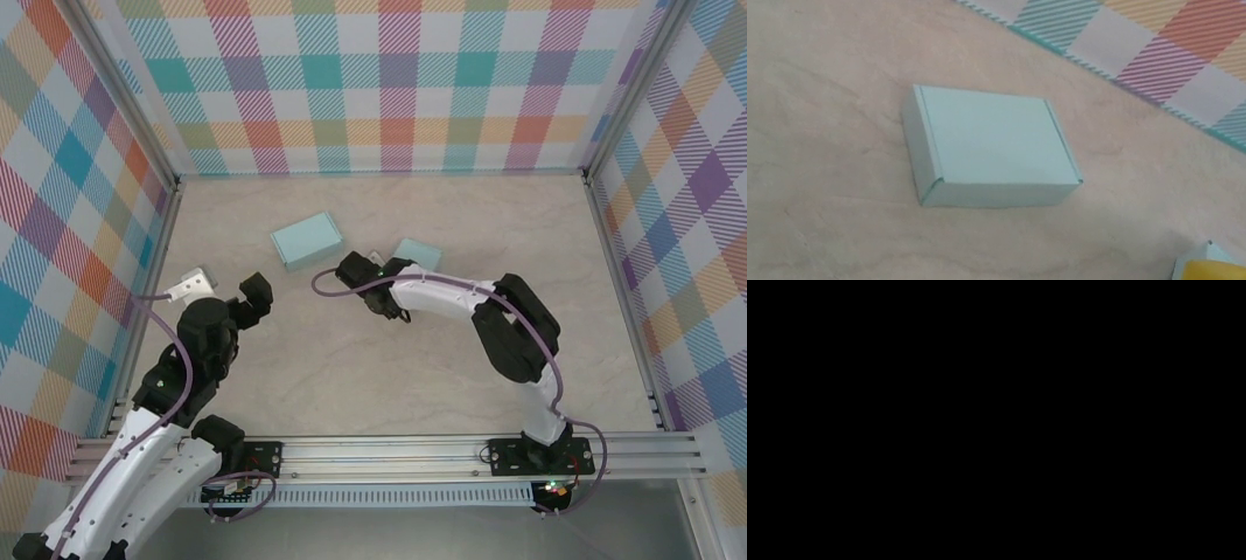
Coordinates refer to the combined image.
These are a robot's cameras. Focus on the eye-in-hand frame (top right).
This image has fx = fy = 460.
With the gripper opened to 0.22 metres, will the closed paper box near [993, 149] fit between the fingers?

Yes.

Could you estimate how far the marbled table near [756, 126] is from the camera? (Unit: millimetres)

369 millimetres.

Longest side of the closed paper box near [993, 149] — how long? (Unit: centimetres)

16.0 centimetres.

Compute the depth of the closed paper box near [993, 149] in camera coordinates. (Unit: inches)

15.9 inches.

